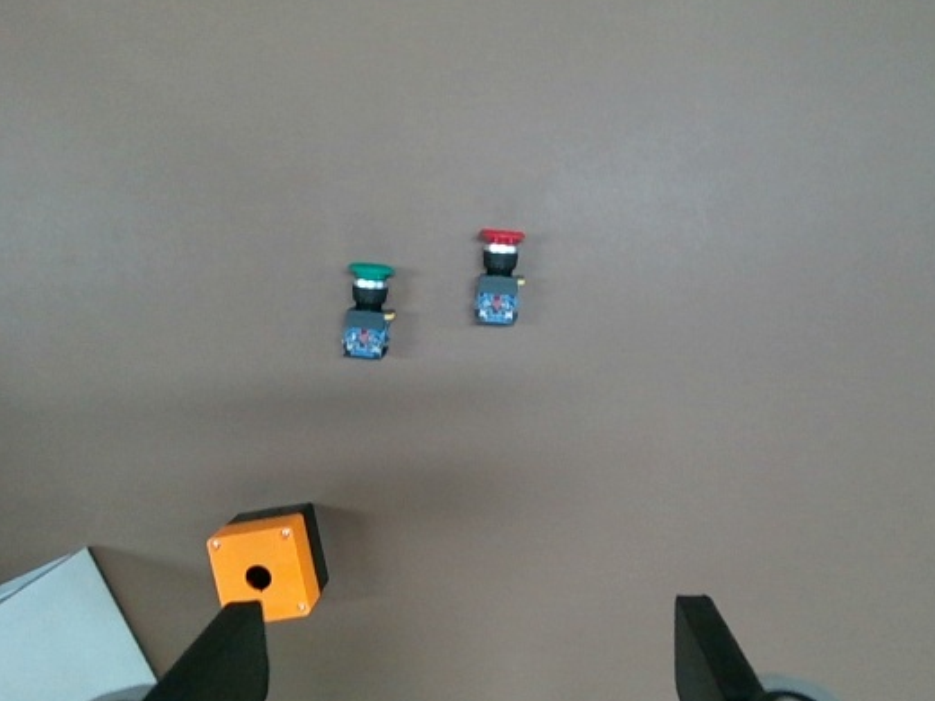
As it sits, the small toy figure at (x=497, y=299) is 2.7 cm tall.
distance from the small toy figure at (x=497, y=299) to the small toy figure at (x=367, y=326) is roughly 11.0 cm
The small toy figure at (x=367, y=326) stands 2.7 cm high.
